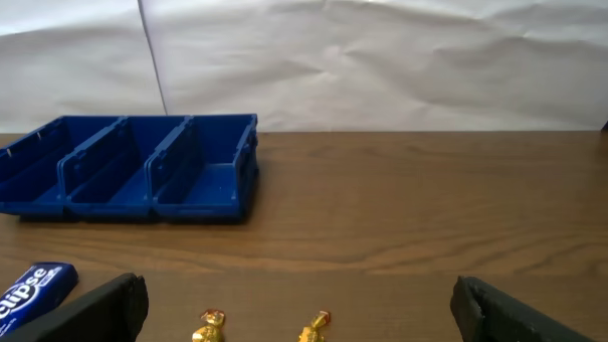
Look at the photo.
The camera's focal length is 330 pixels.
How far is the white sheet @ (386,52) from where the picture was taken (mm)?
527 mm
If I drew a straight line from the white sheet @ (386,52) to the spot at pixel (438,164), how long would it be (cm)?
19.5 cm
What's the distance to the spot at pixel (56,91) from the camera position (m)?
0.572 m
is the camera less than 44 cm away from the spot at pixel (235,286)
Yes
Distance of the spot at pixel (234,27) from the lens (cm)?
50.1 cm
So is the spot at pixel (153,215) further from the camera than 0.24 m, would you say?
Yes
